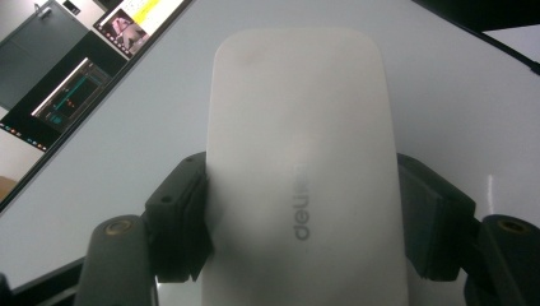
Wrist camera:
The distance from the camera to the white eraser at pixel (x=299, y=158) comes out to 8.8 cm.
Relative to the point at (x=317, y=272), the point at (x=513, y=202) is further back by 13.8 cm.
The distance from the camera to the point at (x=326, y=287) comes out to 8.1 cm.
The scene depth at the point at (x=423, y=182) is 7.8 cm.
The estimated depth of the point at (x=233, y=247) from the camera is 8.4 cm.
Going straight from the white eraser at pixel (x=299, y=158) to the point at (x=325, y=214) covers 1.9 cm.
